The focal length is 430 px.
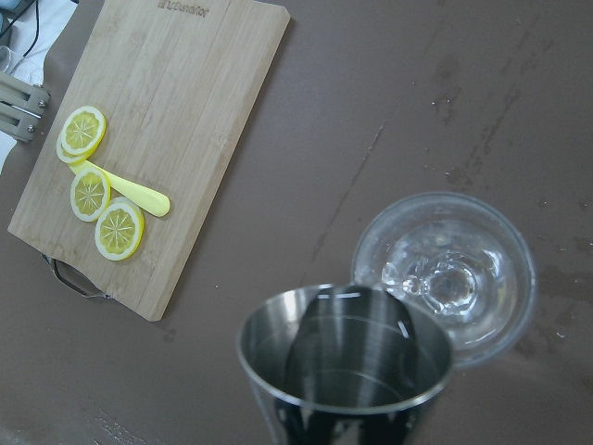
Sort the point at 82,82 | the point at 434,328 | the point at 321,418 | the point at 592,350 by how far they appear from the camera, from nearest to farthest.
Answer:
the point at 321,418, the point at 434,328, the point at 592,350, the point at 82,82

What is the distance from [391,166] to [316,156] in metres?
0.07

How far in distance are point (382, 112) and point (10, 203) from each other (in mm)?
462

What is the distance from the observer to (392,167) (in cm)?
36.5

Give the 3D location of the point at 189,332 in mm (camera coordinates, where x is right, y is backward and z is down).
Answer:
(-103, -414, 103)

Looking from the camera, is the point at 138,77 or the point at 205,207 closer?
the point at 205,207

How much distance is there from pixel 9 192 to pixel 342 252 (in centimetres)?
43.5

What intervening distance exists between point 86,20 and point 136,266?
1.063 feet

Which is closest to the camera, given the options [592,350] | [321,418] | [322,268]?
[321,418]

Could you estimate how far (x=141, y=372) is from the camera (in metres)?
0.43

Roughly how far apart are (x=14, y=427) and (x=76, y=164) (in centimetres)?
30.3

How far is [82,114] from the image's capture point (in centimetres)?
47.7

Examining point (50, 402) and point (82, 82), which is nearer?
point (50, 402)

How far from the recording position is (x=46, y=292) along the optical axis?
1.607 feet

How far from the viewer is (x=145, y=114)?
0.45 meters

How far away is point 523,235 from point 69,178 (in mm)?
455

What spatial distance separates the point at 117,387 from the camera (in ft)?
1.43

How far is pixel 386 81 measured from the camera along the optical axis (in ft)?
1.24

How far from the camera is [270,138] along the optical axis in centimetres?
41.3

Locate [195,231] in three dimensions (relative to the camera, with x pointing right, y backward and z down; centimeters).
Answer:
(-9.8, -41.9, 0.6)

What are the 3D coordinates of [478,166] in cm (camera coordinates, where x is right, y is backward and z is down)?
(14.3, -34.0, -4.6)

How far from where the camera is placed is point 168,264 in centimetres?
41.4

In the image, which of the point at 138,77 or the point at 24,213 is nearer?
the point at 138,77
